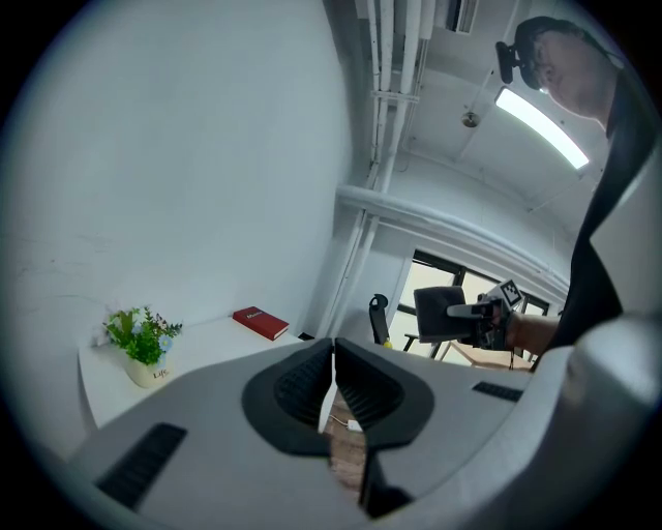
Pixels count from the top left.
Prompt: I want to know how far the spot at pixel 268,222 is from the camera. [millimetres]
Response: 804 mm

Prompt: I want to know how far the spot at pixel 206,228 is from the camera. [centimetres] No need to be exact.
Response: 47 cm

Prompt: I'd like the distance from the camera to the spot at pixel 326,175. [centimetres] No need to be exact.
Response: 130 cm

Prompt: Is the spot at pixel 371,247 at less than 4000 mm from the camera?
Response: yep

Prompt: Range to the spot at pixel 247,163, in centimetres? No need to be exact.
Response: 53 cm

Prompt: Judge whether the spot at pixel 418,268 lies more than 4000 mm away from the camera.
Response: nope

